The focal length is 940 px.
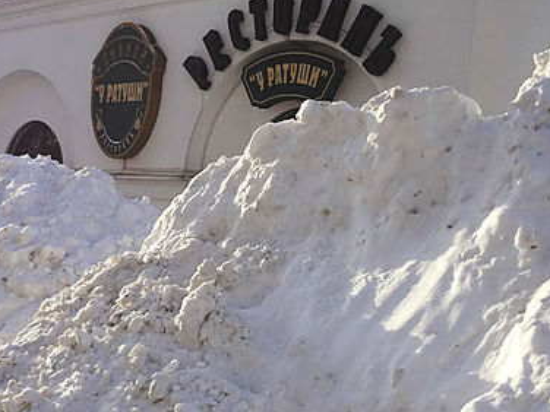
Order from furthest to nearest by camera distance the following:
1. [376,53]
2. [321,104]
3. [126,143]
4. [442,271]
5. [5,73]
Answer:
[5,73] > [126,143] > [376,53] > [321,104] > [442,271]

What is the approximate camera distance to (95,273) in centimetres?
423

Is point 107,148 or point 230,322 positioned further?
point 107,148

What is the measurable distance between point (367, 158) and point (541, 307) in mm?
1117

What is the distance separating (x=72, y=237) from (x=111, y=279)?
1663 mm

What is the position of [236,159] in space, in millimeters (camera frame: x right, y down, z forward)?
(-189, -220, 4499)

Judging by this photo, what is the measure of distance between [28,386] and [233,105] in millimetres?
6571

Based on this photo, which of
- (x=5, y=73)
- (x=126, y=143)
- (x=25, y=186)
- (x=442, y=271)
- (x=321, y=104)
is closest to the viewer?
(x=442, y=271)

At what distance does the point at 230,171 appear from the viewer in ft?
14.6

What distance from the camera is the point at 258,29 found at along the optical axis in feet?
30.8

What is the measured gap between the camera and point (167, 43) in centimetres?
1040

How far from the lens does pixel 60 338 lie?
380 centimetres

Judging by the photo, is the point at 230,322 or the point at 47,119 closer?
the point at 230,322

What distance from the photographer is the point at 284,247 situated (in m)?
3.89

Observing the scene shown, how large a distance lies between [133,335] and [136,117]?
7.12m

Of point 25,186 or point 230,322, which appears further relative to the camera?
point 25,186

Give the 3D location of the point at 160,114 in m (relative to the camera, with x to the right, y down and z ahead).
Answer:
(-1.28, -1.02, 10.39)

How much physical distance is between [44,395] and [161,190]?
22.5ft

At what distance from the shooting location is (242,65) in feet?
31.8

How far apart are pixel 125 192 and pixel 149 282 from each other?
22.5ft

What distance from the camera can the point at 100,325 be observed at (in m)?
3.77

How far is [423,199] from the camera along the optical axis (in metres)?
3.66

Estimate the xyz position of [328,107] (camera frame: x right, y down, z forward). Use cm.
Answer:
(23, -43, 419)
